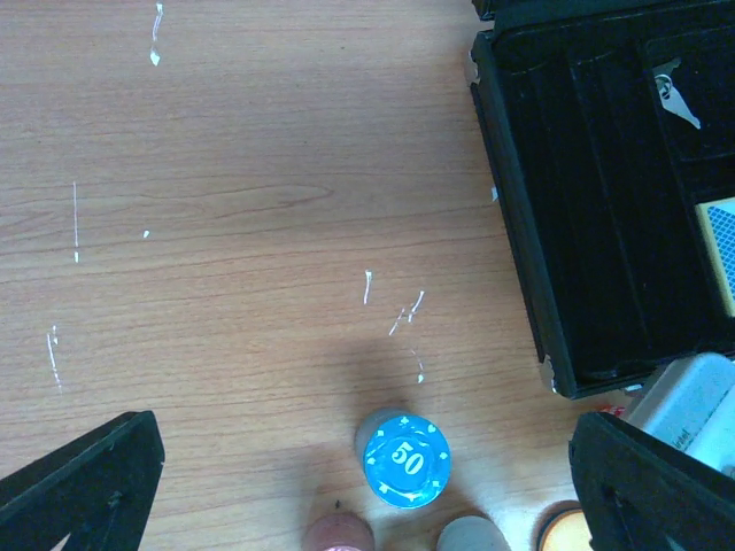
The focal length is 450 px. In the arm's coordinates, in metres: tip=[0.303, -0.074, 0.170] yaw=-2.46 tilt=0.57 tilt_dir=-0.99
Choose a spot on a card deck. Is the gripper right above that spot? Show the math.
Card deck: at (718, 247)
Spot straight below the gripper: (348, 377)
Offset right in the picture ≈ 0.204 m
Offset up in the picture ≈ 0.072 m
Picture right, in the arm's axes = (cos(yaw), sin(yaw)) = (cos(-2.46), sin(-2.46)) = (-0.777, -0.630)
Picture up, in the arm's axes = (-sin(yaw), cos(yaw)) = (0.630, -0.777)
Move = offset right * picture right + offset up * picture up = 0.204 * (-0.777, -0.630) + 0.072 * (0.630, -0.777) = (-0.113, -0.184) m
Target = tip + move = (0.303, -0.074) + (-0.113, -0.184) = (0.190, -0.258) m
Distance to move = sqrt((-0.113)^2 + (-0.184)^2) = 0.216 m
Lined up (within 0.02 m)? 0.216 >= 0.02, so no
